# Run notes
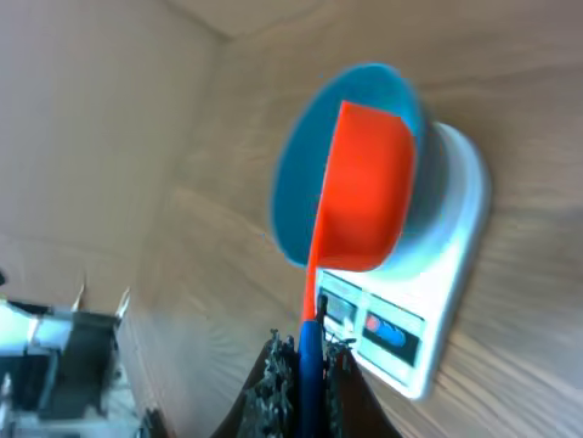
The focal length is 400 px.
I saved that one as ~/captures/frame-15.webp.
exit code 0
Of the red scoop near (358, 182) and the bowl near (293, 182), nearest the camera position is the red scoop.
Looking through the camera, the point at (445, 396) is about 28.4 centimetres away.
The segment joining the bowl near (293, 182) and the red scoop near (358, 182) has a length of 25.4 centimetres.
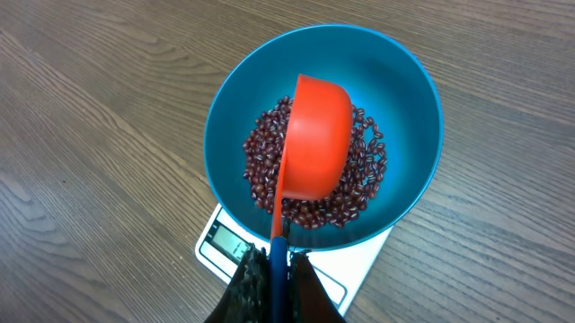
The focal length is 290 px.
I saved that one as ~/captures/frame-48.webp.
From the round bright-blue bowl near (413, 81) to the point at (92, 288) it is 39.5 centimetres.
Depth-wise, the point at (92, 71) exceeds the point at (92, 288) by 10.9 centimetres.
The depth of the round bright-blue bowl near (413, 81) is 20.2 centimetres.
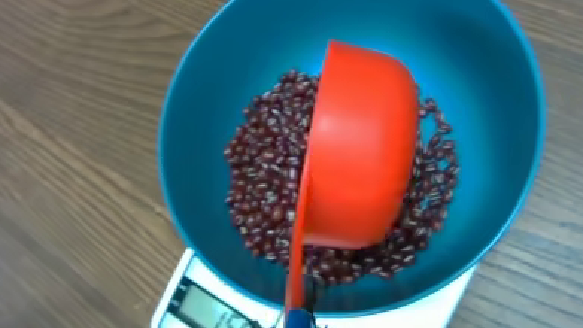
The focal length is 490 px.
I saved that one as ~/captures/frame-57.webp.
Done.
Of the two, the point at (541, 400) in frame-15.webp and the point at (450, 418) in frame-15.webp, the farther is the point at (450, 418) in frame-15.webp.
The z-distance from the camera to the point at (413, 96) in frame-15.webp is 25.5 centimetres.
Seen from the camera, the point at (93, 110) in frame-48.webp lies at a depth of 41.6 centimetres.
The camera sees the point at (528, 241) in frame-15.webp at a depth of 26.6 centimetres.
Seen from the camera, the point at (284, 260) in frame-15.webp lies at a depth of 50.9 centimetres.
